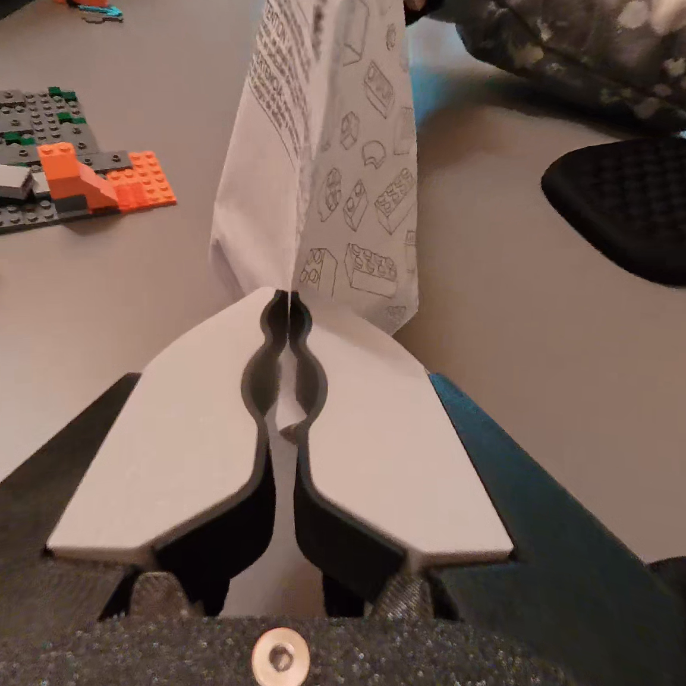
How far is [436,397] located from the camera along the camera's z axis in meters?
0.09

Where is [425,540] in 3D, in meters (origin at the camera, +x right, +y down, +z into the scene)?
(0.011, 0.027, 0.067)

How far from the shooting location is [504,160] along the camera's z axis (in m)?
0.38

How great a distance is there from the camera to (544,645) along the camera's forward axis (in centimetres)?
5.8

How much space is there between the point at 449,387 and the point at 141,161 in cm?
26.0

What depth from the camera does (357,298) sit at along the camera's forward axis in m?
0.14

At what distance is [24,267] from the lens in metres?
0.22

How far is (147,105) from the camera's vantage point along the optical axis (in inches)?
12.59

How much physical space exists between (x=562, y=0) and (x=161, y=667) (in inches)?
18.42

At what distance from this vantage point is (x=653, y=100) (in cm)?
41.5

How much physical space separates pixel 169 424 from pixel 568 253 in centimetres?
30.8

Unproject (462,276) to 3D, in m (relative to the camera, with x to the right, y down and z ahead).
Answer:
(0.067, -0.040, 0.289)

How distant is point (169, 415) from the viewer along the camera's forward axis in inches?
3.22

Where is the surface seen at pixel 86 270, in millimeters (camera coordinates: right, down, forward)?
(-131, -37, 227)

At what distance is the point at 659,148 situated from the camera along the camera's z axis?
1.304 ft
